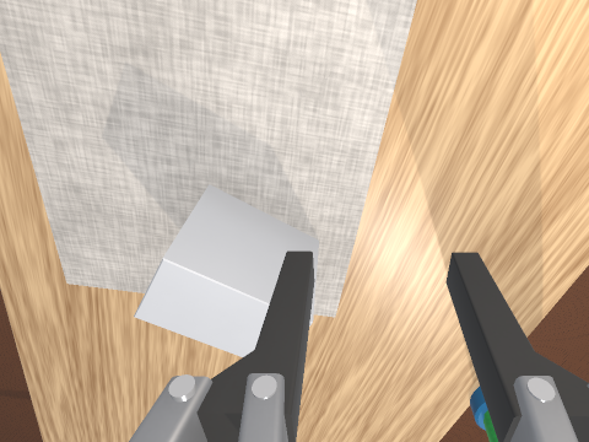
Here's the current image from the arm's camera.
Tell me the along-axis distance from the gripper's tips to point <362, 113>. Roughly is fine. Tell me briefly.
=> The approach depth from the fingertips to point <362, 113> is about 17 cm.
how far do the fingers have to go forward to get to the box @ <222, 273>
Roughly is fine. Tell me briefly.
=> To be level with the box @ <222, 273>, the gripper must still advance 9 cm.
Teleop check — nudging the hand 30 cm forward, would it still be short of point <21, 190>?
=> no
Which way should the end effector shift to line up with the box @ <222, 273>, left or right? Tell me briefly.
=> The box @ <222, 273> is positioned to the gripper's left.
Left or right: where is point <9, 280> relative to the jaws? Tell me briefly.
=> To bring the tool in line with point <9, 280>, nudge it left.
